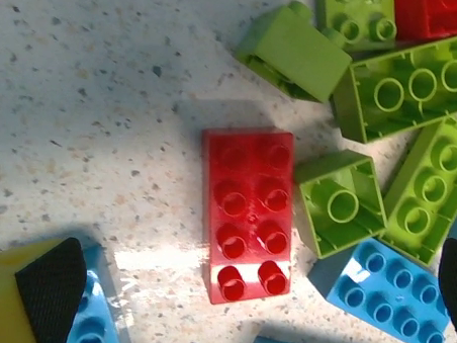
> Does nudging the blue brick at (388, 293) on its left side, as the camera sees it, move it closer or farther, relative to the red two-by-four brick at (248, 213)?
Farther.
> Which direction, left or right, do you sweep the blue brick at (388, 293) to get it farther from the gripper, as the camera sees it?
Right.
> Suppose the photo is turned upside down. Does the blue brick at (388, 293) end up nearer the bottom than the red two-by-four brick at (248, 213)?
No.
